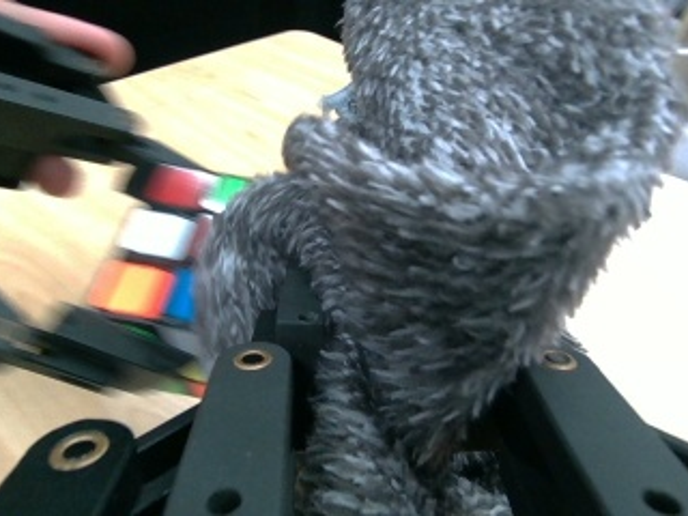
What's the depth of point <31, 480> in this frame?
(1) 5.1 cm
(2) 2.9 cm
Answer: 1
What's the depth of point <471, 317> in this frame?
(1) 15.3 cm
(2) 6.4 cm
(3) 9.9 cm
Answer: 2
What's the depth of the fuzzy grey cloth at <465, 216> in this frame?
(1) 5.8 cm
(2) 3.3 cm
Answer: 1
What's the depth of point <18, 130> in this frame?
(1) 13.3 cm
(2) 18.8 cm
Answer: 1
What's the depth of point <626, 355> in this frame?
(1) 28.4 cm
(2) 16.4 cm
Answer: 1
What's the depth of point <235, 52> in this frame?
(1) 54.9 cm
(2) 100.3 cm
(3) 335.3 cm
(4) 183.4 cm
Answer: 1
